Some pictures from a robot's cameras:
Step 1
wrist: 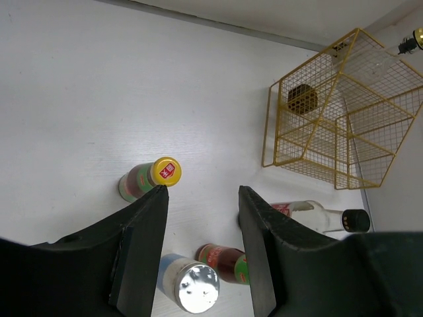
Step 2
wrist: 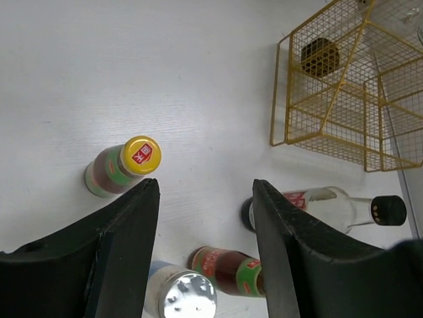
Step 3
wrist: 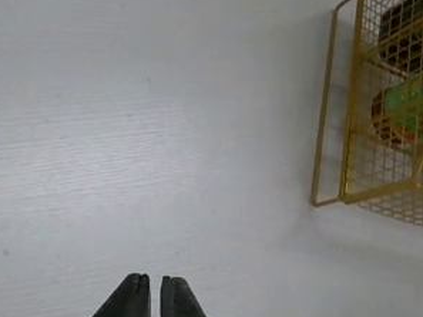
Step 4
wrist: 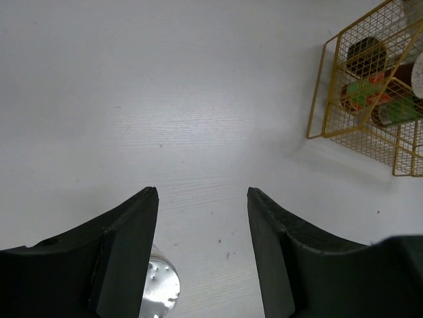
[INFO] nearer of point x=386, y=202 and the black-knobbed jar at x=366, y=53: The black-knobbed jar at x=366, y=53.
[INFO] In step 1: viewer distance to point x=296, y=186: 62.6 cm.
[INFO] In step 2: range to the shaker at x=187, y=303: 31.5 cm.
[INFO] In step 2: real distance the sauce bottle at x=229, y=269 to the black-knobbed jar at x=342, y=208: 15.1 cm.
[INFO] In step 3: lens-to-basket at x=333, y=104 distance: 56.4 cm.
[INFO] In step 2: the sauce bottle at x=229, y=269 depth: 38.7 cm.
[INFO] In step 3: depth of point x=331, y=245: 52.3 cm.
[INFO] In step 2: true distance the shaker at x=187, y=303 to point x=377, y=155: 56.7 cm.
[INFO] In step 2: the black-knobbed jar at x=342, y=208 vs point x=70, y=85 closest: The black-knobbed jar at x=342, y=208.
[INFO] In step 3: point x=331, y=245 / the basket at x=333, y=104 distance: 14.0 cm.
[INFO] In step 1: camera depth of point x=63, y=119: 41.2 cm.
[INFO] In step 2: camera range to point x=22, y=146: 40.4 cm.
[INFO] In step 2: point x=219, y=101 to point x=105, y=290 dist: 48.5 cm.
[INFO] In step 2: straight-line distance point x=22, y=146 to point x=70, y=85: 10.1 cm.
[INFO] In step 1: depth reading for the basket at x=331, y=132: 72.4 cm.
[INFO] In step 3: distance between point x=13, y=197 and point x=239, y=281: 19.9 cm.
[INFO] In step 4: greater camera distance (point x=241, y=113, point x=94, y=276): Point x=241, y=113.
